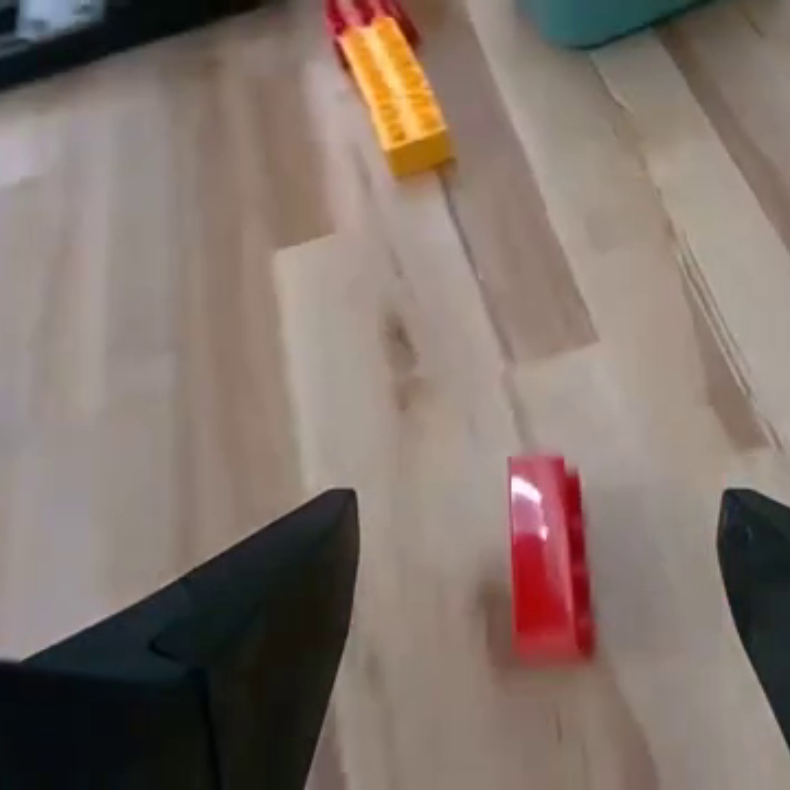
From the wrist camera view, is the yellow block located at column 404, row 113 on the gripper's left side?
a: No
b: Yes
b
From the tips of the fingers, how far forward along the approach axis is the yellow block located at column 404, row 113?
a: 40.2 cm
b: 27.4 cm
b
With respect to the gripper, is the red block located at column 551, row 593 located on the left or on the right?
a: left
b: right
b
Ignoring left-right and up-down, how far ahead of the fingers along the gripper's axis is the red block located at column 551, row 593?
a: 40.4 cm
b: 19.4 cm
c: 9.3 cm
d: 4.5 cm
c
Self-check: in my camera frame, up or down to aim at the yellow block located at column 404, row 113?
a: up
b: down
a
